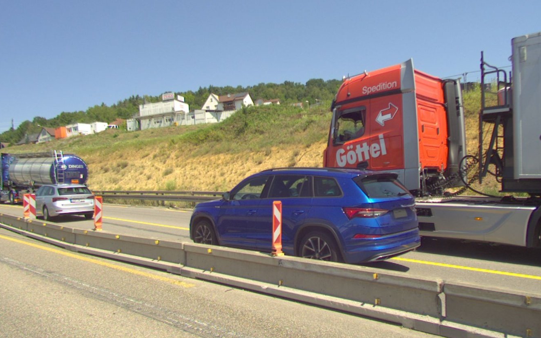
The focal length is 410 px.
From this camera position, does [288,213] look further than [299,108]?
No

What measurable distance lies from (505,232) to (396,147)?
2535 millimetres

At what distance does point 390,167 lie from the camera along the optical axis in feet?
21.1

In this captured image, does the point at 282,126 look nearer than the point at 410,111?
No

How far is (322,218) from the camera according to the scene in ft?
19.2

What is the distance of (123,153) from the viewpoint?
48.6 metres

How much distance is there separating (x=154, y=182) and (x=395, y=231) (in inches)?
1249

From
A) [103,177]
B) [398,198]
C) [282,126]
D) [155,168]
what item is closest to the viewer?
[398,198]

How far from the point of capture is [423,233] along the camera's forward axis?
5.27 meters

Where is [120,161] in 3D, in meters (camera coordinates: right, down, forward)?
(-17.17, -0.85, 46.50)

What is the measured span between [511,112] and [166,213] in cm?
1592

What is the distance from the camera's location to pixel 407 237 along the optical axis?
5.15 metres

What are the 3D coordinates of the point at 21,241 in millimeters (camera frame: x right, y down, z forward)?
(-6641, 1881, 10844)

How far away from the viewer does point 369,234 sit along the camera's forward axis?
5670 mm

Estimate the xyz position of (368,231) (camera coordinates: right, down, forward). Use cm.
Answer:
(129, 80, 530)

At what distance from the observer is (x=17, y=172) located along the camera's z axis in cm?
2987

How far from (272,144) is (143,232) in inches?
688

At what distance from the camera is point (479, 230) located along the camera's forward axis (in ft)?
23.3

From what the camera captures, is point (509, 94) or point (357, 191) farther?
point (509, 94)

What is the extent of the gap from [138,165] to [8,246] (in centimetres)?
3320

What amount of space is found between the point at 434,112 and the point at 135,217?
1339 centimetres

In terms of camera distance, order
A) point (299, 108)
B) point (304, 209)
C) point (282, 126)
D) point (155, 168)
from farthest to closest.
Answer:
point (155, 168), point (299, 108), point (282, 126), point (304, 209)

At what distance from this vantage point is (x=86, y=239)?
8.64m
